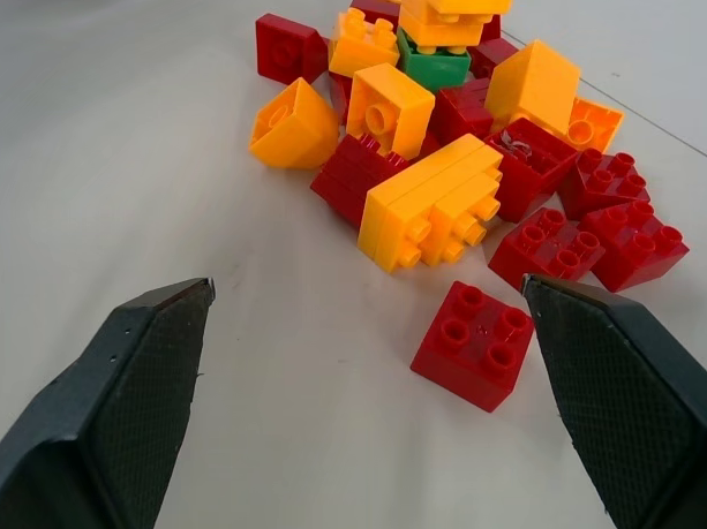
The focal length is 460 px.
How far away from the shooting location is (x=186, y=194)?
202 mm

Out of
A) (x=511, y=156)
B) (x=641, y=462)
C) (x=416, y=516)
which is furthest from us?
(x=511, y=156)

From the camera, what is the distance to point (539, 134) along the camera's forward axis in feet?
0.65

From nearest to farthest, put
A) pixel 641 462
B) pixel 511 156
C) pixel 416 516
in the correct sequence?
pixel 641 462, pixel 416 516, pixel 511 156

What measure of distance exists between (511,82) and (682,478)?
0.19 meters

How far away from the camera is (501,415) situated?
155 millimetres

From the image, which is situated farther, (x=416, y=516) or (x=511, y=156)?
(x=511, y=156)

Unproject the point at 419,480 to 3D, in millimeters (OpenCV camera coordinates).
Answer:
(20, 67, 141)

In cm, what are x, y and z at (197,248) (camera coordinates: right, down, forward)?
(-6.3, -0.7, 18.4)

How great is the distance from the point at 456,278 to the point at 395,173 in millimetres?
50

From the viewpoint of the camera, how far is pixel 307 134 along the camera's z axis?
0.19 m

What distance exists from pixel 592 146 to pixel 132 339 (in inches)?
9.47

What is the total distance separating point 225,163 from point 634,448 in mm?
196

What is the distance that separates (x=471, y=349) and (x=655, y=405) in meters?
0.09

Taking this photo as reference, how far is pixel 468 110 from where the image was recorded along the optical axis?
0.687 ft

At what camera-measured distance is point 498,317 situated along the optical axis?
6.06 inches

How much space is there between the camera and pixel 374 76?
0.610ft

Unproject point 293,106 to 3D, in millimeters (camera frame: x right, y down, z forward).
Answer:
(-26, -69, 197)

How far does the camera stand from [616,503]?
0.232ft

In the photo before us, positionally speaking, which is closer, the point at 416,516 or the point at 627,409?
the point at 627,409

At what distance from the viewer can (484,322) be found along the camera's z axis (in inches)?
6.04

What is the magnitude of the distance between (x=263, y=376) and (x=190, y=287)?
0.07 metres

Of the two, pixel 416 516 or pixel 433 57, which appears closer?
pixel 416 516
